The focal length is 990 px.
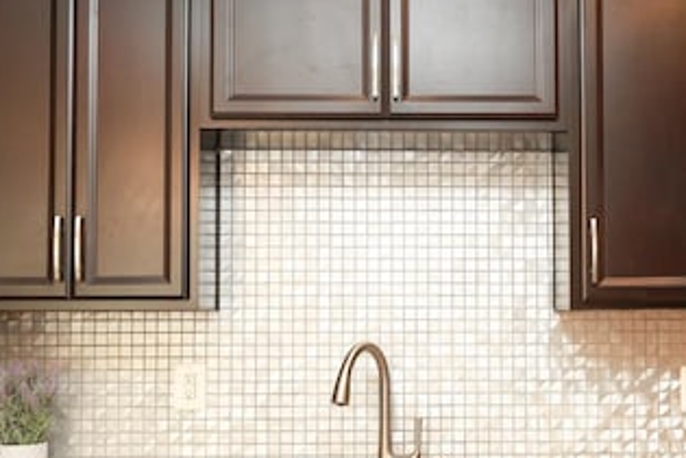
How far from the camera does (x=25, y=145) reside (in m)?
2.42

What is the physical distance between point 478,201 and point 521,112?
1.23 feet

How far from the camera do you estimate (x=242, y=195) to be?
2719mm

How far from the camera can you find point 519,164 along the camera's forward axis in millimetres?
2682

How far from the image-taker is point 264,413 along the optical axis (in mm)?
2681

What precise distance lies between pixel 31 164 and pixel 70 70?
239mm

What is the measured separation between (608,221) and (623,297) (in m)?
0.19

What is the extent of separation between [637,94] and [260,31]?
0.92 metres

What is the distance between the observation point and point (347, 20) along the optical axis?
7.94 ft

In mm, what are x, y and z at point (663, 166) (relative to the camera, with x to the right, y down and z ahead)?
(769, -150, 2331)

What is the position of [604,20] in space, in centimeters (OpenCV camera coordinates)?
(63, -50, 238)

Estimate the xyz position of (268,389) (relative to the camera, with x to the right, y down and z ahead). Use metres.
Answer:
(-0.20, 0.43, 2.69)

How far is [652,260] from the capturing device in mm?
2319

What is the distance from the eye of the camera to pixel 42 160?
2.42 m

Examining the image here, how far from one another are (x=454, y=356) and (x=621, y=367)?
46cm

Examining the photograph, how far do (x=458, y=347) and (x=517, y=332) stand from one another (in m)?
0.17

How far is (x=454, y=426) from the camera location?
265 centimetres

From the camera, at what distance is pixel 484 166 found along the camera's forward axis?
2.69 meters
